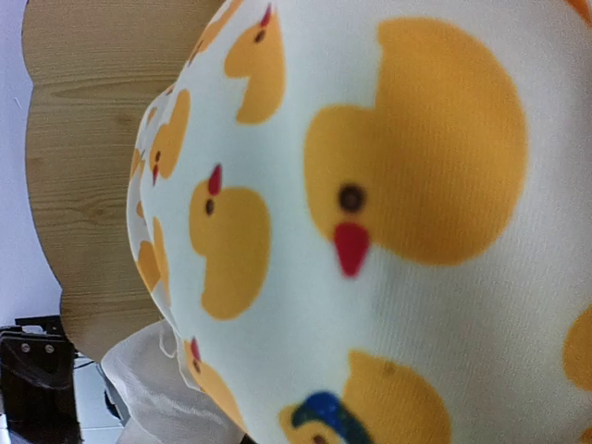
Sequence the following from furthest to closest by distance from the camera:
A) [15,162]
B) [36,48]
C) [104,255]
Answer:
[104,255] → [15,162] → [36,48]

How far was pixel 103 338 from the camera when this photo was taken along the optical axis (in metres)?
0.257

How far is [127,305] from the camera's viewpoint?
255mm

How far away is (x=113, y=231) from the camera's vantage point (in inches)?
8.94

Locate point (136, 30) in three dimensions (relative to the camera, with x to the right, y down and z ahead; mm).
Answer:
(-110, -138, 182)

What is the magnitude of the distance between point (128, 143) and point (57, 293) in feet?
0.481

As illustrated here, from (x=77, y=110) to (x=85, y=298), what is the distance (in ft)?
0.518

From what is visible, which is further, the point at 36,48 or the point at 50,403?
the point at 50,403

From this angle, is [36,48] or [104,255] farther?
[104,255]

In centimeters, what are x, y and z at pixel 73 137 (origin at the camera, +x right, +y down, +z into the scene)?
(-15.9, -6.3, 19.1)

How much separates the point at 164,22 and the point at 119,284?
0.213 metres

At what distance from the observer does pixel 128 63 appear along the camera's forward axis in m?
0.190

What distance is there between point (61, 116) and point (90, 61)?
4.5cm

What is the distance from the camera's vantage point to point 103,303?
0.244 metres

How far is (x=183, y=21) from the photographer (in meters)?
0.191

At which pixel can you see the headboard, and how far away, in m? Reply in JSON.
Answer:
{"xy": [84, 139], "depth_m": 0.196}

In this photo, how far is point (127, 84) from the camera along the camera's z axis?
19.6 cm

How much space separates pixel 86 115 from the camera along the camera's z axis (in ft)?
0.625
